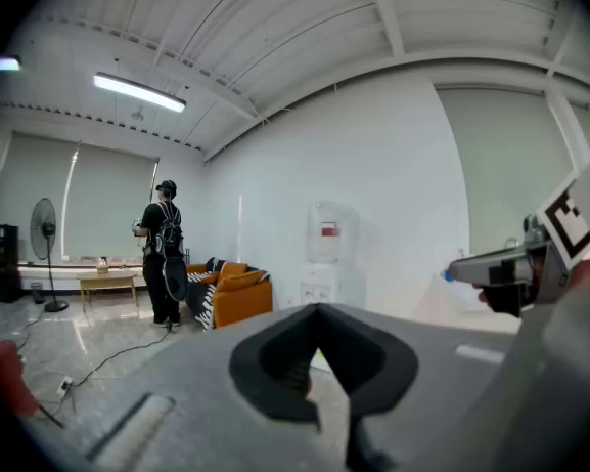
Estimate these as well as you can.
<question>Which is at less depth: the surface at 351,139 or the surface at 396,221? Answer in JSON.</question>
<answer>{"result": "surface at 396,221"}</answer>
<question>Which is at less depth: the surface at 190,152 or the surface at 242,98? Answer in JSON.</question>
<answer>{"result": "surface at 242,98"}</answer>
<question>Which is at less depth: the surface at 320,366 or the surface at 265,243? Answer in JSON.</question>
<answer>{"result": "surface at 320,366"}</answer>
<question>How far away does the surface at 349,313 sit from the point where this was shot in metres? Answer in JSON.</question>
<answer>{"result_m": 0.09}</answer>
<question>Q: distance between the surface at 242,98 and the surface at 320,366 in metres? Answer in JSON.</question>
<answer>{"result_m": 3.76}</answer>
<question>Can you measure the surface at 190,152 to the surface at 349,313 in metres? Answer in JSON.</question>
<answer>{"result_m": 4.89}</answer>
